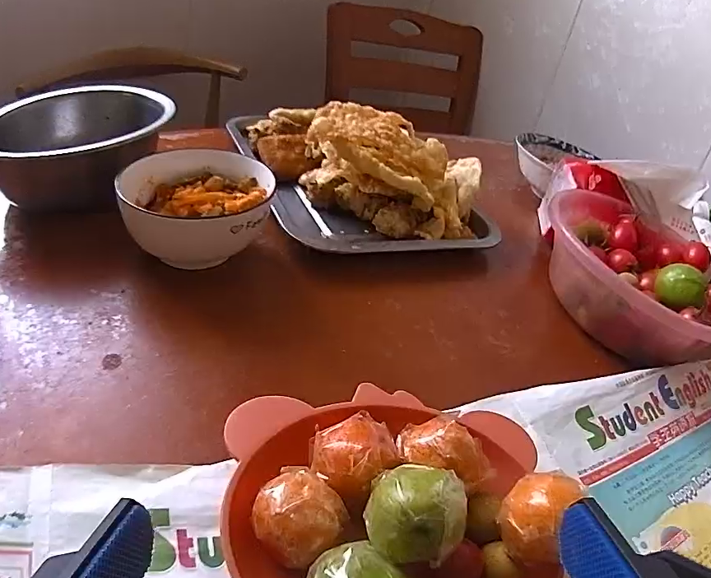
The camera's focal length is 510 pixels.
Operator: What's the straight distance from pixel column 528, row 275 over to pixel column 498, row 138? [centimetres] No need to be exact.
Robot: Around 84 centimetres.
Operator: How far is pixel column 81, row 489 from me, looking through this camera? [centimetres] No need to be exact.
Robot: It's about 20 centimetres away.
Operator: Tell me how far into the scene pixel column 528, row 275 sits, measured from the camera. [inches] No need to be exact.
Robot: It's 18 inches away.
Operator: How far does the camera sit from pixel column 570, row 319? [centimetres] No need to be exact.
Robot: Approximately 41 centimetres.
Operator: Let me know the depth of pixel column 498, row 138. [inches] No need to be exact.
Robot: Approximately 47 inches.
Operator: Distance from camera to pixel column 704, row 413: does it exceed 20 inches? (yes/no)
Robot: No.
